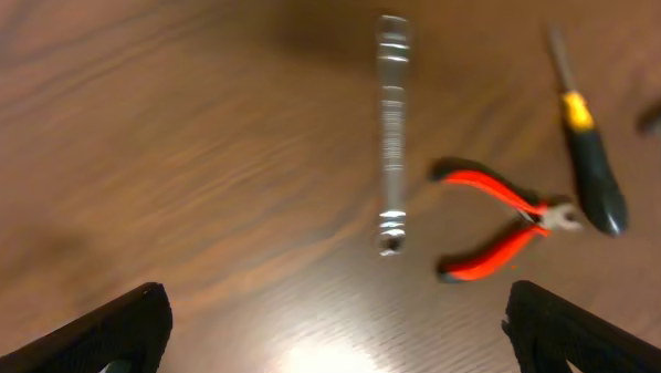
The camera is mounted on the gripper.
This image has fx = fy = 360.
sensor-to-spot at pixel (589,8) distance: 25.1 cm.
closest to lens, the spot at pixel (142,310) or the spot at pixel (493,210): The spot at pixel (142,310).
nearer to lens (the spot at pixel (531,355) / the spot at pixel (629,207)): The spot at pixel (531,355).
camera range to the spot at pixel (241,29): 26.0 cm.
spatial distance the spot at pixel (629,207) to the spot at pixel (241,29): 30.9 cm.
